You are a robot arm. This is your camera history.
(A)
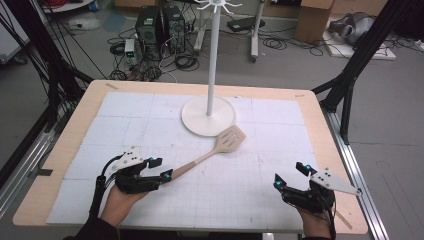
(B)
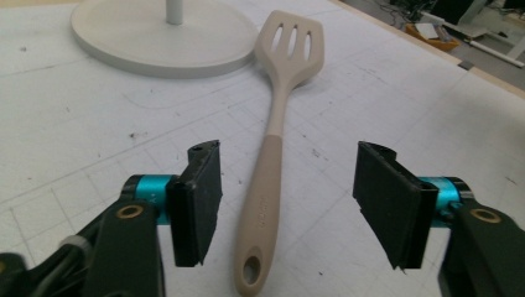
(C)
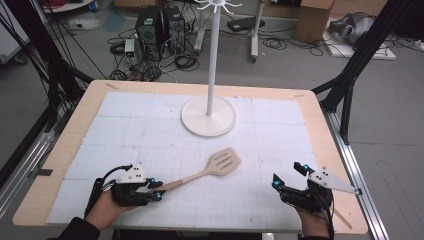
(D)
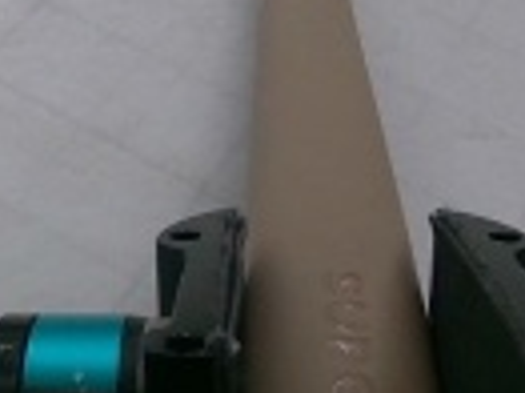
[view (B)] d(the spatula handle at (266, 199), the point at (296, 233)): 0.030 metres.
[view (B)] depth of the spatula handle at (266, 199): 0.170 metres.
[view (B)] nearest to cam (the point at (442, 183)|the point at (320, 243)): The point at (442, 183).
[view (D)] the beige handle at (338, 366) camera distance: 0.086 metres.
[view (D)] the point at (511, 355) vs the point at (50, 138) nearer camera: The point at (511, 355).
